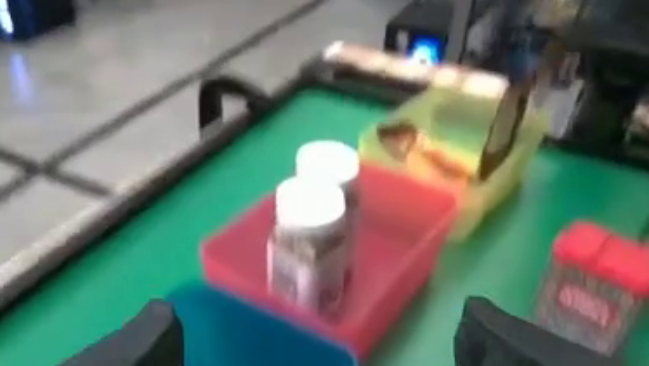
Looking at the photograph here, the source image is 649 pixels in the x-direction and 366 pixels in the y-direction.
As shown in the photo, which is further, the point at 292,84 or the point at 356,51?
the point at 356,51

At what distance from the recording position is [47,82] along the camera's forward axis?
311.2 centimetres

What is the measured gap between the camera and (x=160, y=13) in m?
4.386

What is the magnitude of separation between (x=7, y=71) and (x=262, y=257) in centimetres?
336.9

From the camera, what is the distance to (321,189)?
0.391 m

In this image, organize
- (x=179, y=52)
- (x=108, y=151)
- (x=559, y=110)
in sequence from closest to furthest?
(x=559, y=110), (x=108, y=151), (x=179, y=52)

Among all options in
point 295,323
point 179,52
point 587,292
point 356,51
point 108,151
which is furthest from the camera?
point 179,52

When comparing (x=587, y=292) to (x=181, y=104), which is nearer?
(x=587, y=292)

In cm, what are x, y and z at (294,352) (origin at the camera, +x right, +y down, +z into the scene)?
(-2.0, 11.2, 36.2)

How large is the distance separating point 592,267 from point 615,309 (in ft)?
0.109

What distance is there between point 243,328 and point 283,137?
395 millimetres

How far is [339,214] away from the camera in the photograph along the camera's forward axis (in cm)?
37.4

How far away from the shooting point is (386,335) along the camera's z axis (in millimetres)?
447

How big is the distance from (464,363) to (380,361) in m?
0.334

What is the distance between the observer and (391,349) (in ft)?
1.417

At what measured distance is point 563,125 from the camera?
31.85 inches

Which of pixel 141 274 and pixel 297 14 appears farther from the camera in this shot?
pixel 297 14

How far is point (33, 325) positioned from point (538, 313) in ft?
1.326

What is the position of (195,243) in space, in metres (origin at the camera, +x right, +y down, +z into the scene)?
(-0.125, 0.059, 0.531)

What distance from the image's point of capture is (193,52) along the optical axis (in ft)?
11.858

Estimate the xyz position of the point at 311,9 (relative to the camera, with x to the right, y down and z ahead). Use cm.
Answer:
(-11.9, -136.3, 459.0)

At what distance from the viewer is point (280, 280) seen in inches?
15.73
